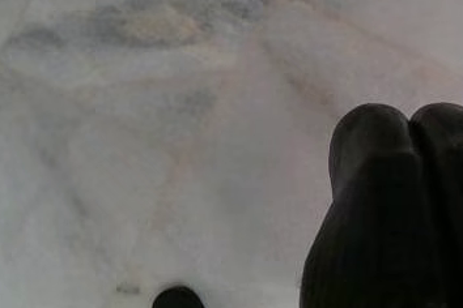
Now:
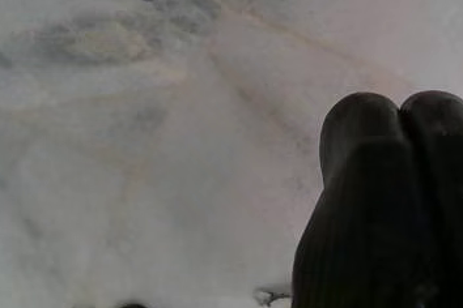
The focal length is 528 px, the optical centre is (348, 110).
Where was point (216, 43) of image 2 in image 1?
[268, 30]
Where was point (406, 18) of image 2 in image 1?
[462, 11]
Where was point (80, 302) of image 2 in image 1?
[125, 282]
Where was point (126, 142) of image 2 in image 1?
[175, 126]
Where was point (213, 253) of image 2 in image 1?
[259, 241]
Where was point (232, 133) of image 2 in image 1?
[281, 121]
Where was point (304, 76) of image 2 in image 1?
[356, 66]
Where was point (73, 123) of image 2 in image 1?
[123, 104]
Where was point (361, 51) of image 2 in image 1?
[415, 43]
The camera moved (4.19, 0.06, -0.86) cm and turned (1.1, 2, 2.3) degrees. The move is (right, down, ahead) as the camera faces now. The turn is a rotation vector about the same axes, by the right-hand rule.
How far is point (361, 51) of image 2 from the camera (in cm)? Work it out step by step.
Match in image 1: (415, 43)
Lens distortion: small
With the camera's turn undone = (415, 43) rotated by (-1.1, -2, -2.3) degrees = (394, 51)
Shift in x = 394 - 361 = 33 px
Pixels from centre = 394 - 348 = 46 px
Depth = (focal length * move right - pixels from centre * move ahead) / shift = (528 * 4.19 - 46 * (-0.86)) / 33 = (2212.32 - (-39.56)) / 33 = 2251.88 / 33 = 68.2 cm
